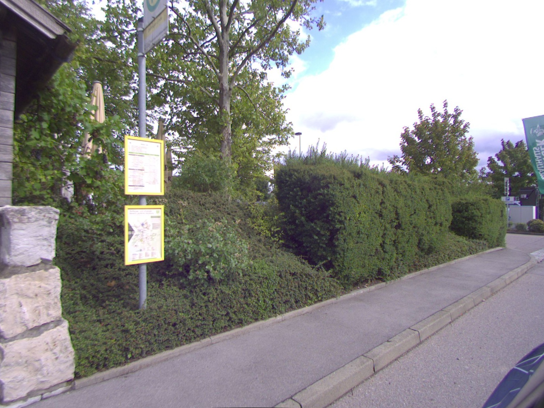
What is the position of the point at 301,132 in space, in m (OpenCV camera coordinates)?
(2.86, -6.78, 33.13)

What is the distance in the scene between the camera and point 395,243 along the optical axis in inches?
235

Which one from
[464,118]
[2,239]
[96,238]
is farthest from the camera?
[464,118]

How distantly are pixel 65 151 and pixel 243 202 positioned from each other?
102 inches

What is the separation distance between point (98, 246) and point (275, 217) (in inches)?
95.9

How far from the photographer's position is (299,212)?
483cm

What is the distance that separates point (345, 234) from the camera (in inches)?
184

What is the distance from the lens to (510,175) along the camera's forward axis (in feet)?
101

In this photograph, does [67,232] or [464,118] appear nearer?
[67,232]

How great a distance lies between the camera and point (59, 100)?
135 inches

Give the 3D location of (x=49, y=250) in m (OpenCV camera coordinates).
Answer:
(-2.09, 0.42, 3.07)

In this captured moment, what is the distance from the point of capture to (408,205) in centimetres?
610

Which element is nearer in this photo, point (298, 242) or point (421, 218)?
point (298, 242)

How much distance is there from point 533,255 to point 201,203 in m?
9.25

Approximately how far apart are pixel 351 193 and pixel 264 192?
47.6 inches

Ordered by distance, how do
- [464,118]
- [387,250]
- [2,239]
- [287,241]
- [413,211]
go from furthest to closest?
1. [464,118]
2. [413,211]
3. [387,250]
4. [287,241]
5. [2,239]

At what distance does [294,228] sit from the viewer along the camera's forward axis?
5045 mm

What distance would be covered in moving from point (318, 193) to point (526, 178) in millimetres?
31235

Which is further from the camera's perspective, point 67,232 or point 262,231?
point 262,231

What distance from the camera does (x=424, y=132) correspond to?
72.9 feet

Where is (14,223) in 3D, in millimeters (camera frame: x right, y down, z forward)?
(-1695, 122, 2134)

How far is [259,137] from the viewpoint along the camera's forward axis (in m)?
16.0

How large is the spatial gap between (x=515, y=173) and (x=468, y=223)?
24168mm
